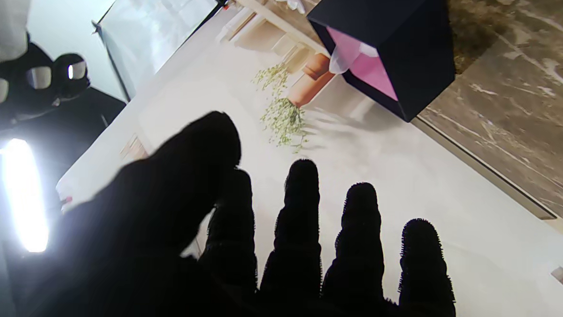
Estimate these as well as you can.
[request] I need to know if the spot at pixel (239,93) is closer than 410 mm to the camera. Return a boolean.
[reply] False
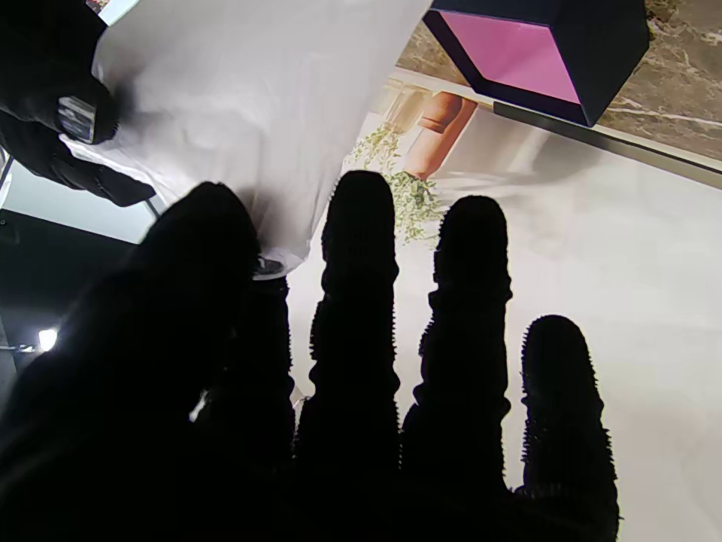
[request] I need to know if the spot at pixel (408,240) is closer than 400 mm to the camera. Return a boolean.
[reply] False
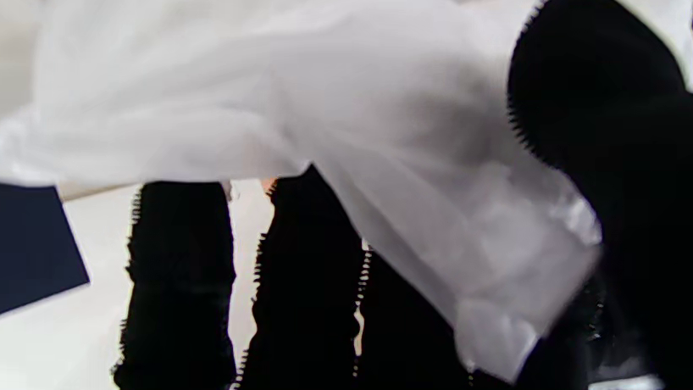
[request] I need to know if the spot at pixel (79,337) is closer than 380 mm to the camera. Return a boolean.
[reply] False
